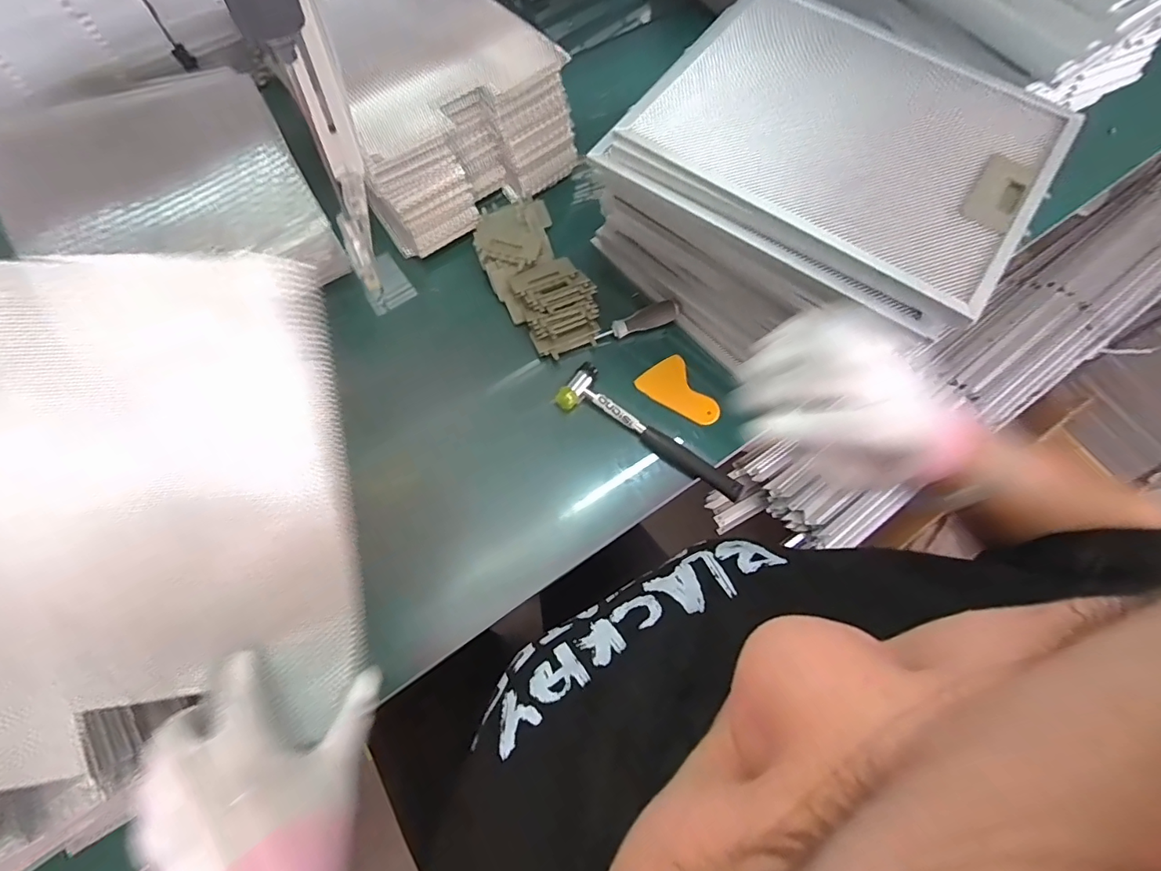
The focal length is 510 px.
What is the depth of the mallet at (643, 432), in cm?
60.6
